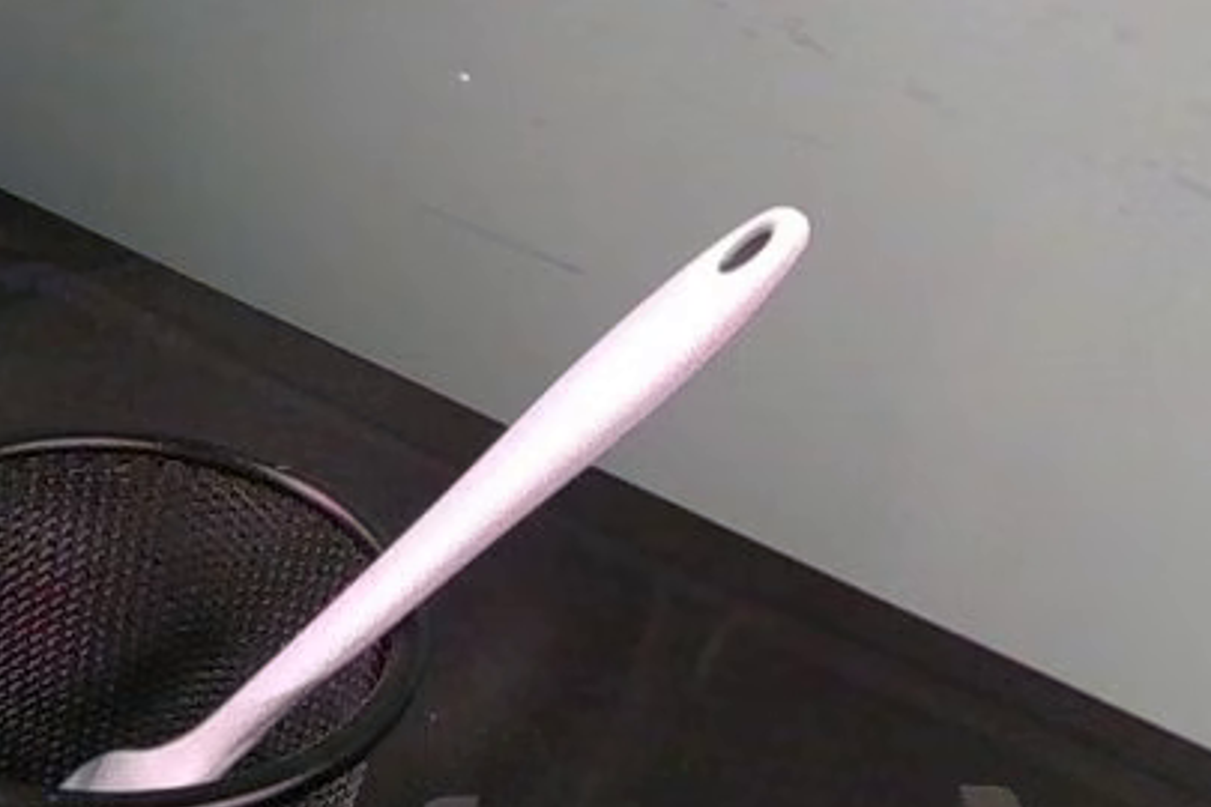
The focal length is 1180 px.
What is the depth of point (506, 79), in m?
0.728
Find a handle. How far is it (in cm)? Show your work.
Location: (704, 306)
Edge pixels: (195, 756), (805, 218)
Size in pixels = sqrt((805 - 195)^2 + (756 - 218)^2) = 813 px
Physical size: about 13.2 cm
Distance from the camera = focal length * physical size / size in pixels = 1180 * 13.2 / 813 = 19.2 cm
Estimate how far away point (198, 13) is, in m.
0.776
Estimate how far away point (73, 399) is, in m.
0.384
